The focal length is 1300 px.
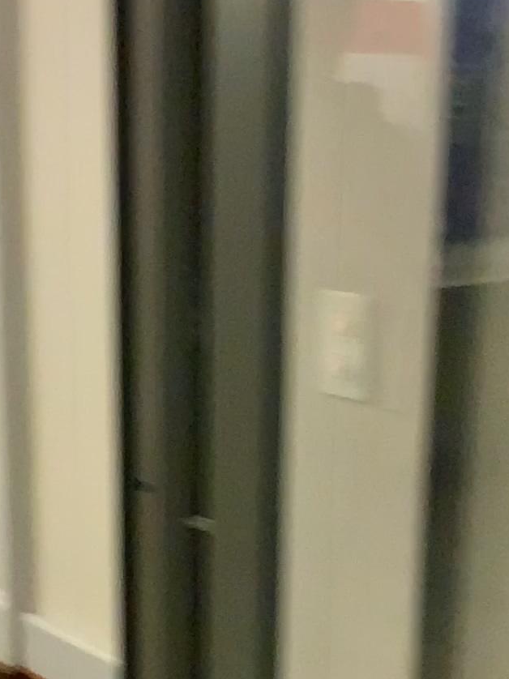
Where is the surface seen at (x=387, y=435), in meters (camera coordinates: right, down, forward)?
(0.12, 0.09, 1.16)

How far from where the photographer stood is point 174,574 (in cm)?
135

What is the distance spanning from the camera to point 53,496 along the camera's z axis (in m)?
3.20

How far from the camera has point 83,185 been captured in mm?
2954

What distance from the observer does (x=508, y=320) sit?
1146 millimetres

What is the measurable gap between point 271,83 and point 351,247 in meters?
0.16

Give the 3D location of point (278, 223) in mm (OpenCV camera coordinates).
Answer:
(19, -99, 1121)

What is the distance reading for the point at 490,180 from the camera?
3.69ft

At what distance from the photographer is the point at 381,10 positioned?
3.61 ft

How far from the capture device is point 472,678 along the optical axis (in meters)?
1.19

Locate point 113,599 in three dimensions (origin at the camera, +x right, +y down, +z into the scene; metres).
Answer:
(-0.33, 0.60, 2.96)

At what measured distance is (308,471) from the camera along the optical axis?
1179 mm

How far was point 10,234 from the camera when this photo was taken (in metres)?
3.13
